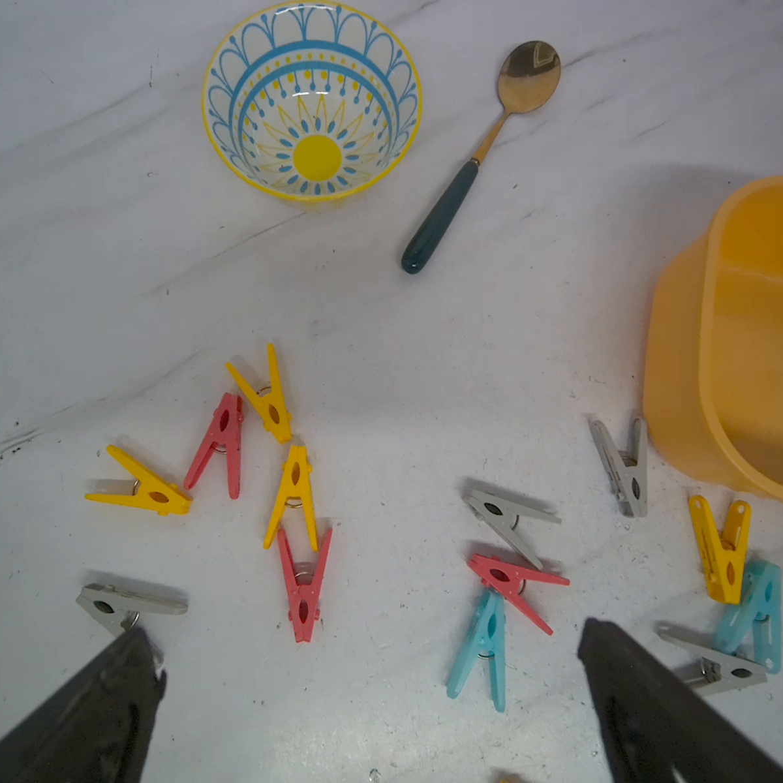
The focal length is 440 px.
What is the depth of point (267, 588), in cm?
24.5
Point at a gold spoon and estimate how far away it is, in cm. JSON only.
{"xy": [477, 162], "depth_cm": 28.8}
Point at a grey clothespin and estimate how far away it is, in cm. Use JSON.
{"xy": [621, 468], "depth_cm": 25.7}
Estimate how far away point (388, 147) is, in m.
0.26
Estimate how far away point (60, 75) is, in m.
0.29
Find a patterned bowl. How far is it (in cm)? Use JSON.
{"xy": [253, 103], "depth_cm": 26.7}
